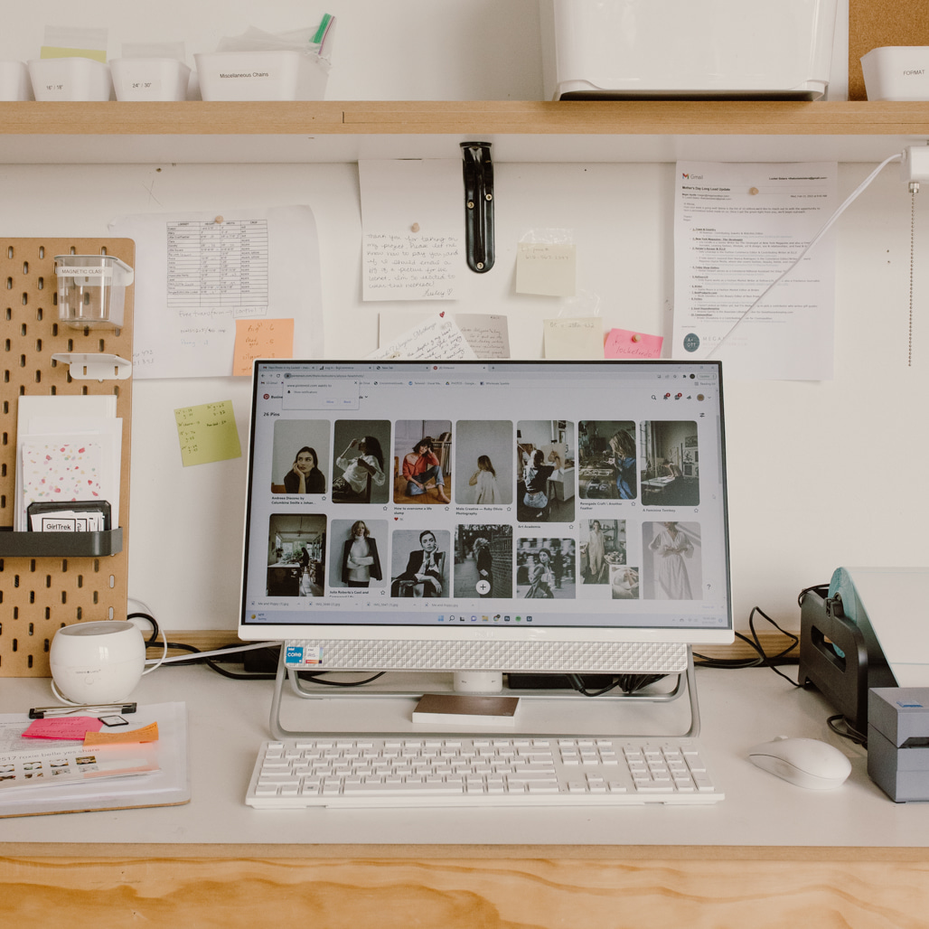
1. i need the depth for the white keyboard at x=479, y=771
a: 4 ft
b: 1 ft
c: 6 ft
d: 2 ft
a
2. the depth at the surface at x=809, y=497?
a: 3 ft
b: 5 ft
b
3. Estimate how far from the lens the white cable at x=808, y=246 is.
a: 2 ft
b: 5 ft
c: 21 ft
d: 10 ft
b
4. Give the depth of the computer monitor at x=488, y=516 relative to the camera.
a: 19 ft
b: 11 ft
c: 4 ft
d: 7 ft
c
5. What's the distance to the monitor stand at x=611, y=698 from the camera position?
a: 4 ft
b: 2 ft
a
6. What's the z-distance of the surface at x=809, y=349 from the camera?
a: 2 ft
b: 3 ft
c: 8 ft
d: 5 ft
d
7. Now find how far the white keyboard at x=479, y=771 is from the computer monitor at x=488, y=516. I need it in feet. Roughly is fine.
1 ft
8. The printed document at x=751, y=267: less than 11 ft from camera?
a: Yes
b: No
a
